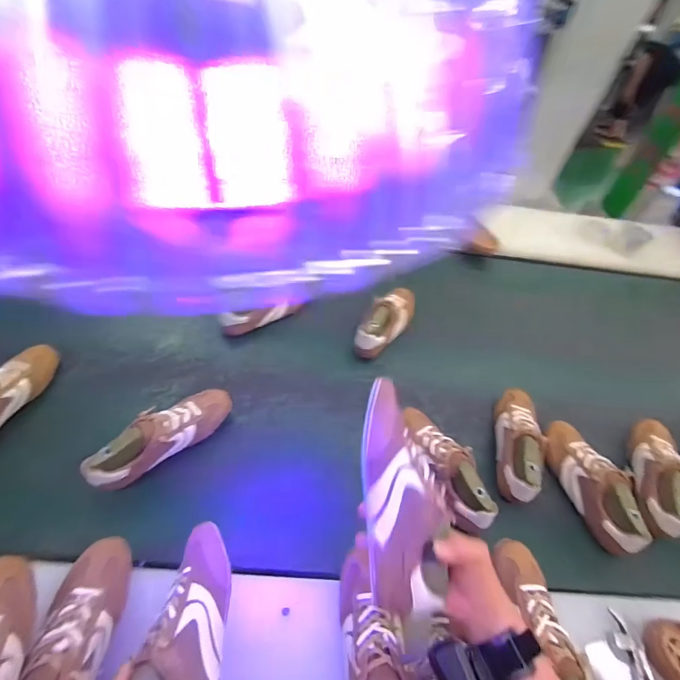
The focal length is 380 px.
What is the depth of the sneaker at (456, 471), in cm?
67.8
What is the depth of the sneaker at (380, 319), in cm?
87.8
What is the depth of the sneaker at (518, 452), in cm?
73.8
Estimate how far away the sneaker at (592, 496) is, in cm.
68.8
